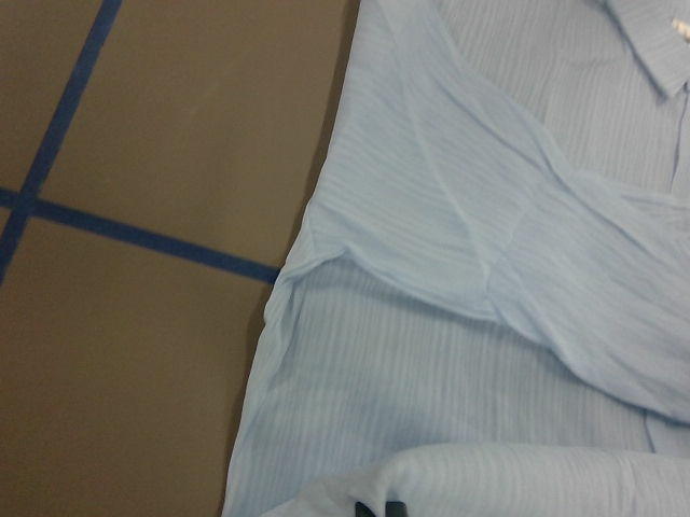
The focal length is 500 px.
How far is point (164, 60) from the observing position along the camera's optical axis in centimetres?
31.4

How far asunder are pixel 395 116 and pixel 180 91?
138 millimetres

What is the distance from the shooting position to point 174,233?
292 millimetres

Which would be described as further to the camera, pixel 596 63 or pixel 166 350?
pixel 596 63

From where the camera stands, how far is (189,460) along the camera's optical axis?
0.26 metres

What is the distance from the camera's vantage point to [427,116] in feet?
1.11

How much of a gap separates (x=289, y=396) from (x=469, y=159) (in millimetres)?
194

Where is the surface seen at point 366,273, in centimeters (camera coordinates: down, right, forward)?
(0.7, 1.2, 30.2)

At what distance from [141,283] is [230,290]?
0.05 meters

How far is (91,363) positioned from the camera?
263 mm

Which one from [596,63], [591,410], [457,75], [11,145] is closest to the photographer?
[11,145]

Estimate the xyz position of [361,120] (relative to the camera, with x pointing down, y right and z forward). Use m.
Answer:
(-0.092, 0.011, 0.327)

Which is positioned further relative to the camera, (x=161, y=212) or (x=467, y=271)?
(x=467, y=271)

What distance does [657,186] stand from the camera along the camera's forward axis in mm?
385

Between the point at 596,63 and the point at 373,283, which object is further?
the point at 596,63

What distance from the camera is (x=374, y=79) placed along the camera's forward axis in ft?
1.10

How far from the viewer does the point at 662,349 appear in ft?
1.14

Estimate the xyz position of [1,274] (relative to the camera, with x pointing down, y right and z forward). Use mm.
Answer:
(7, -180, 262)

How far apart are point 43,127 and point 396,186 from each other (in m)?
0.21

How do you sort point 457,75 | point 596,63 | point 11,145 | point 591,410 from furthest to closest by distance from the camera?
point 596,63
point 457,75
point 591,410
point 11,145

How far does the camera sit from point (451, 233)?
321 millimetres

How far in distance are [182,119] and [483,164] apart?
0.20 m

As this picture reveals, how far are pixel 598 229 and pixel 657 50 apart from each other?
0.606ft
